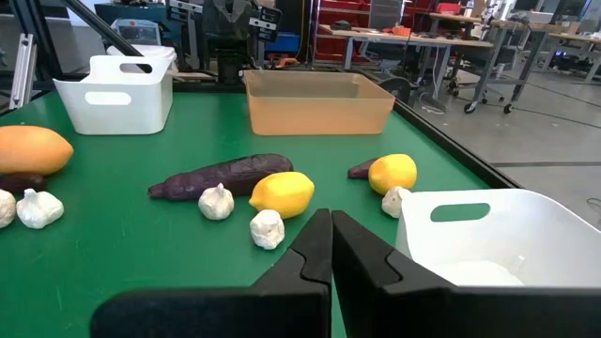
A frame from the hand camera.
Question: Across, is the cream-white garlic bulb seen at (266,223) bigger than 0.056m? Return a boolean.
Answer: false

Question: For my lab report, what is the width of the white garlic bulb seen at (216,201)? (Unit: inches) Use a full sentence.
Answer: A grasp on the white garlic bulb seen at (216,201) requires a jaw opening of about 1.4in.

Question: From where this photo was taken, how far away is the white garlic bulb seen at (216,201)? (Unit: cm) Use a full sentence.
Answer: The camera sees the white garlic bulb seen at (216,201) at a depth of 30.7cm.

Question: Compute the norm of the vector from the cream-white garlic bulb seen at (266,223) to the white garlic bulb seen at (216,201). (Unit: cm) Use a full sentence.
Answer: A string stretched from the cream-white garlic bulb seen at (266,223) to the white garlic bulb seen at (216,201) would measure 6.4cm.

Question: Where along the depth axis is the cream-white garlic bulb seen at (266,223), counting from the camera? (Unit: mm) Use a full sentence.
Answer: The distance from the camera to the cream-white garlic bulb seen at (266,223) is 277mm.

